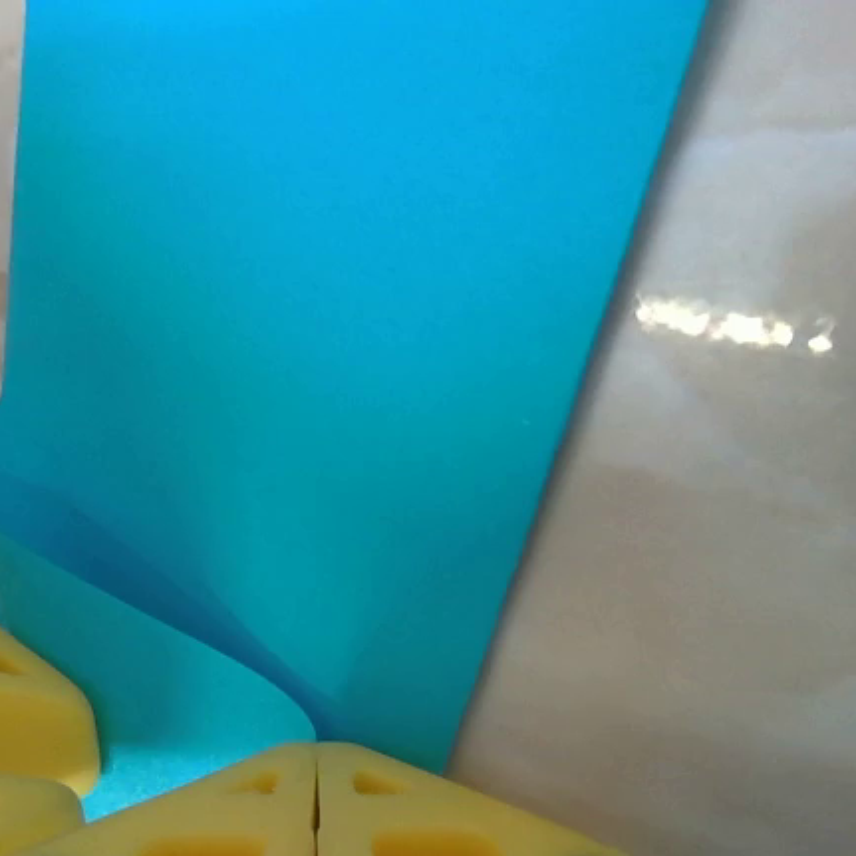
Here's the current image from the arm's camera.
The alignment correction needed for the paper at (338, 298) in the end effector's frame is 0 cm right and 5 cm up.
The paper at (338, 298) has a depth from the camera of 8 cm.
